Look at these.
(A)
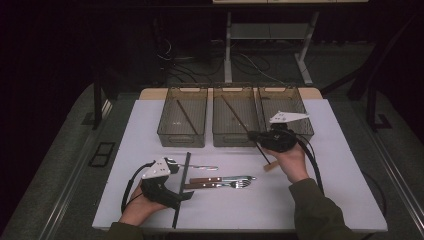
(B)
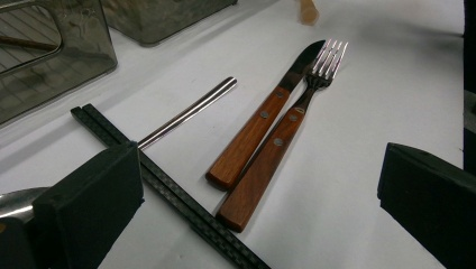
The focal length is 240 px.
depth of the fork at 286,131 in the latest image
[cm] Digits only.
16.5

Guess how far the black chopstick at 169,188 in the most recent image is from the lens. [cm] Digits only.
13.5

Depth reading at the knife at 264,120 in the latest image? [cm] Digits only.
16.9

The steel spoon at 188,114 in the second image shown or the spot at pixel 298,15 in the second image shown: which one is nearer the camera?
steel spoon at 188,114 in the second image shown

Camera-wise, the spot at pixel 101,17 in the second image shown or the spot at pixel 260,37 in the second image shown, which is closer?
spot at pixel 101,17 in the second image shown

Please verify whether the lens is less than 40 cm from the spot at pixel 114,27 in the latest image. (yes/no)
Yes

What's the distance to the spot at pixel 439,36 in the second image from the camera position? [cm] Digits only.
32.2

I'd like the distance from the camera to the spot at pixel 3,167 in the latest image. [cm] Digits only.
13.3

